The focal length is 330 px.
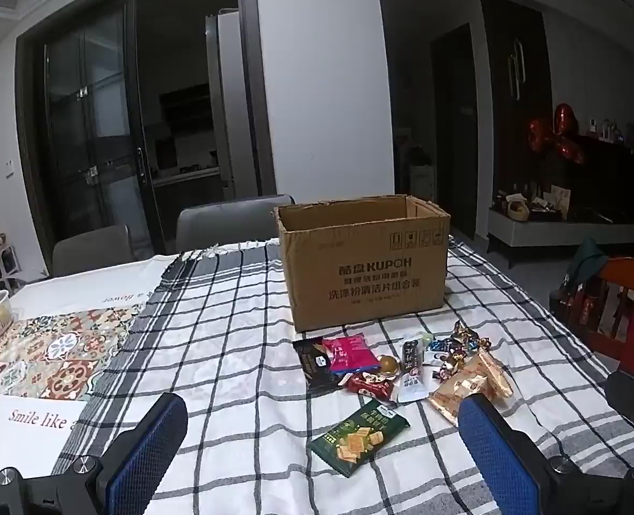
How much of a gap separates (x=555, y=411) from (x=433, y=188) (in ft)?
12.11

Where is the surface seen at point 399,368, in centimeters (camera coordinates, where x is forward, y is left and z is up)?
(36.2, -9.7, -12.9)

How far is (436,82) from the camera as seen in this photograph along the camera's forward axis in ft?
10.37

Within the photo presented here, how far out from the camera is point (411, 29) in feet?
9.78

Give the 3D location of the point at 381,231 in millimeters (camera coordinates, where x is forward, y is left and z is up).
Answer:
(422, -84, 35)

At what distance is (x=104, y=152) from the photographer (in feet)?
5.07

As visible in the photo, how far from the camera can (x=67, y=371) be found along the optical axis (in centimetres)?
40.7

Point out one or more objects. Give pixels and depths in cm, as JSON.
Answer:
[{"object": "pink packet", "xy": [352, 352], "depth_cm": 37.6}, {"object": "open cardboard box", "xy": [365, 264], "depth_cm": 43.7}, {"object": "black packet", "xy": [315, 363], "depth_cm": 38.2}, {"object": "checked tablecloth", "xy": [229, 473], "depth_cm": 25.0}, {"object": "green cracker packet", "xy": [360, 436], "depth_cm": 27.0}]

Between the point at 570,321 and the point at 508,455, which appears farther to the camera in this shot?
the point at 570,321

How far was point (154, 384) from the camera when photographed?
377 millimetres

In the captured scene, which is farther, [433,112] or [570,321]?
[433,112]

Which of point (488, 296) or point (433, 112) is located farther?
point (433, 112)

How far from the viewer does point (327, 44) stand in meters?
1.36

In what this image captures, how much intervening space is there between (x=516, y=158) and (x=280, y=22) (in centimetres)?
210.8

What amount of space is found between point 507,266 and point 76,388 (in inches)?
105.89

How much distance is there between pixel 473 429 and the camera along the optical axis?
89 millimetres

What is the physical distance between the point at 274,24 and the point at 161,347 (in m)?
1.54

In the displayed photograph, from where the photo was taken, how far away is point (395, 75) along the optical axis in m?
3.44
